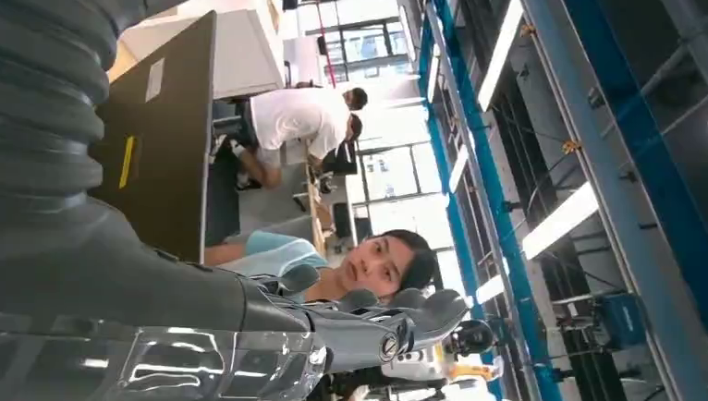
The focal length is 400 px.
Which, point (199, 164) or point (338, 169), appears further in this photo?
point (338, 169)

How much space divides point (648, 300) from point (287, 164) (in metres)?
2.495

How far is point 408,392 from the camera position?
7.079 ft

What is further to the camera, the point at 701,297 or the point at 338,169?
the point at 338,169

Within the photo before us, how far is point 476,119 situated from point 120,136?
5263mm

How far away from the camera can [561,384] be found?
4.013 m

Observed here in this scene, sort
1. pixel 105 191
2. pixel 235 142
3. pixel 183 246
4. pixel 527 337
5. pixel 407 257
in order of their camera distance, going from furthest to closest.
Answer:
pixel 527 337 → pixel 235 142 → pixel 407 257 → pixel 105 191 → pixel 183 246

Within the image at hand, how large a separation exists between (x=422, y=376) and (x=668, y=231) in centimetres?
147.0

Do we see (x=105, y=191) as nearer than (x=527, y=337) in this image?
Yes

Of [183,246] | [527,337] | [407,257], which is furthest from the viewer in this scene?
[527,337]

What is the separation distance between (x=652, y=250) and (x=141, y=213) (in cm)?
262.9

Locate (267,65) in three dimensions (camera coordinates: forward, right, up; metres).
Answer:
(0.834, -0.179, 0.282)

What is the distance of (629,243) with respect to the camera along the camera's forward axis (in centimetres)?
223.4

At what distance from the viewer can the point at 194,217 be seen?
1.289 ft

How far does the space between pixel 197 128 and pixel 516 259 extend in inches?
186.32

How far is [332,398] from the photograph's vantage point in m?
2.139

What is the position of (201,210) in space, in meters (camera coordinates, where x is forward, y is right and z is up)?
(0.390, -0.147, -0.009)

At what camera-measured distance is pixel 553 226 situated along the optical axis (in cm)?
324.3

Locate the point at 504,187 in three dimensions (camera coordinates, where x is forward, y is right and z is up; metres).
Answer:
(5.030, 1.920, 0.173)

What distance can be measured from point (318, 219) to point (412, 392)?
133.8cm

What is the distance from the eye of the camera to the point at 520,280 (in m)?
4.526

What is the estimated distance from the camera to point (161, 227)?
1.382ft

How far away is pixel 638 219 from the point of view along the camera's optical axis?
7.500 feet
